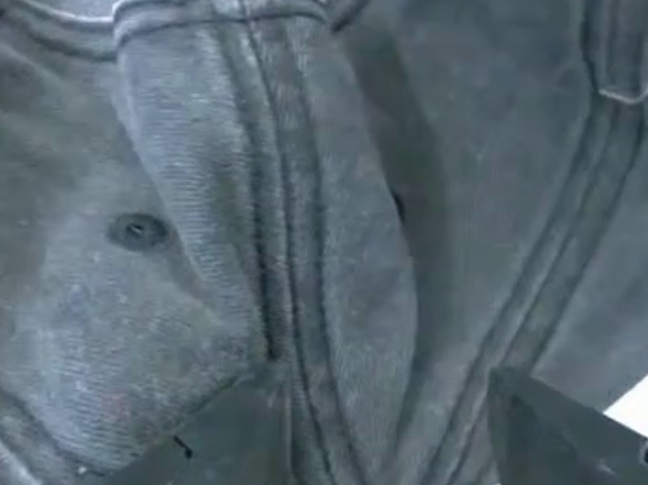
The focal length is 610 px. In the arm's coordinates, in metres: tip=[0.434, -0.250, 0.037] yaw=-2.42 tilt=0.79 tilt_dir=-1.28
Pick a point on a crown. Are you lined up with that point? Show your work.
Crown: at (308, 317)
Spot straight below the gripper: (344, 410)
Gap right in the picture ≈ -0.009 m
Gap up in the picture ≈ 0.020 m
Picture right, in the arm's axes = (cos(yaw), sin(yaw)) = (cos(-2.42), sin(-2.42)) = (-0.751, -0.661)
Picture up, in the arm's axes = (-sin(yaw), cos(yaw)) = (0.661, -0.751)
Move = gap right × picture right + gap up × picture up = -0.009 × (-0.751, -0.661) + 0.020 × (0.661, -0.751) = (0.020, -0.009) m
New position = tip + move = (0.434, -0.250) + (0.020, -0.009) = (0.454, -0.259) m
Length of the move = √(0.020² + (-0.009)²) = 0.022 m
Lined up (within 0.02 m)? 0.022 ≥ 0.02, so no
